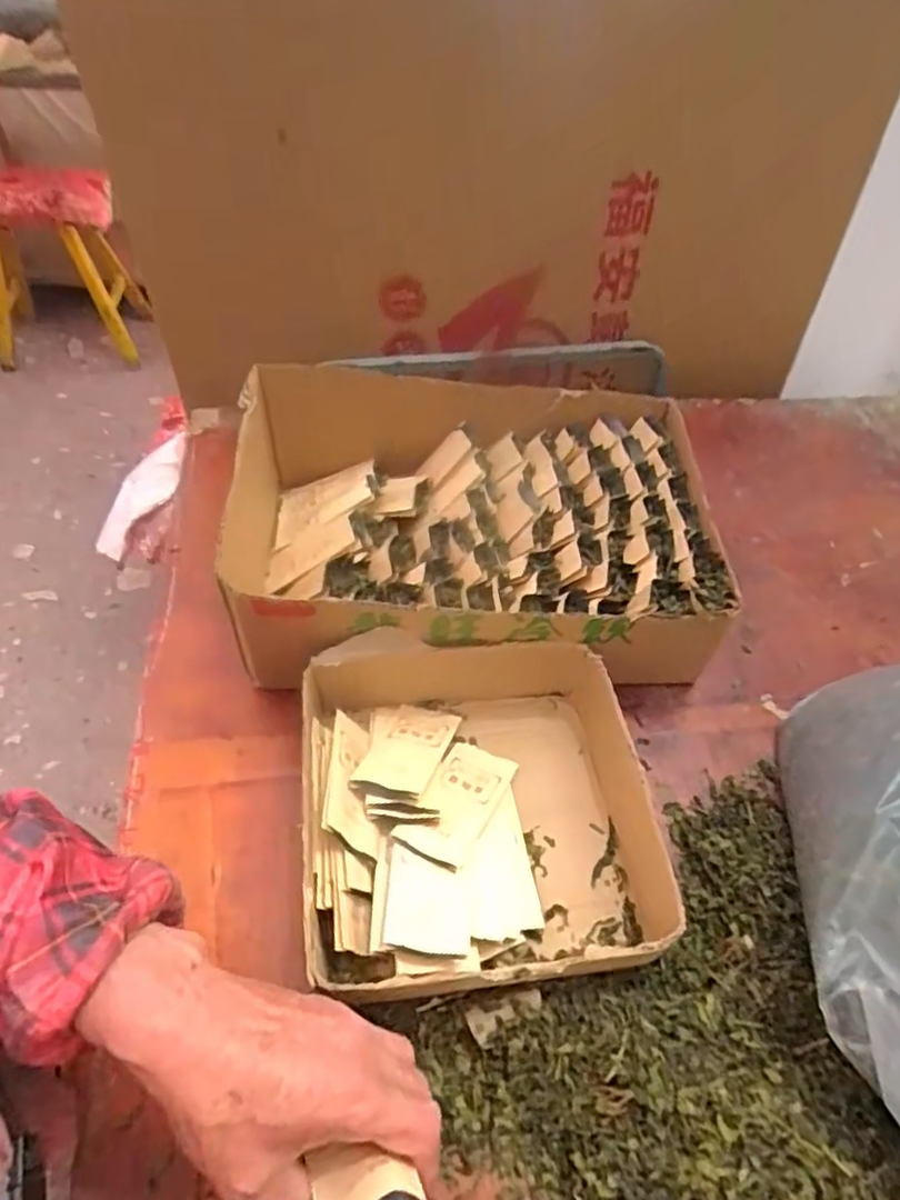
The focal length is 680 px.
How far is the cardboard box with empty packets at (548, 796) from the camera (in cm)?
48.6
